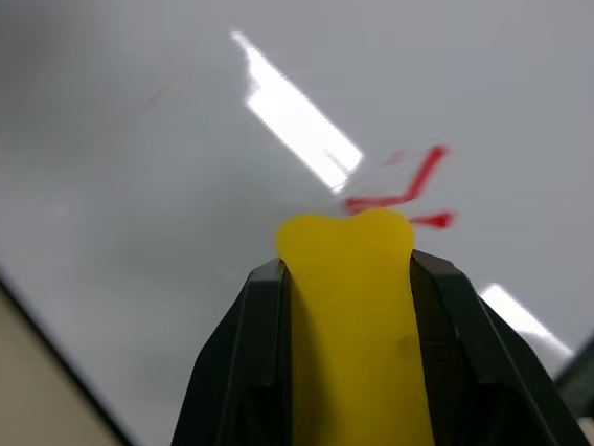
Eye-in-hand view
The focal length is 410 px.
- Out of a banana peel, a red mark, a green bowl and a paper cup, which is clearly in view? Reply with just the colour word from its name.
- Red
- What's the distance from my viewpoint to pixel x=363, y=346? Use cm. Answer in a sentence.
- That's 9 cm.
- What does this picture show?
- A black gripper with a yellow object between its fingers is over a glossy, pale surface that has red marks and bright reflections on it.
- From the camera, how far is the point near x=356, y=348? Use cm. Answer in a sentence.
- The point near x=356, y=348 sits about 9 cm away.
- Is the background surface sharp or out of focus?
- Out of focus and blurry
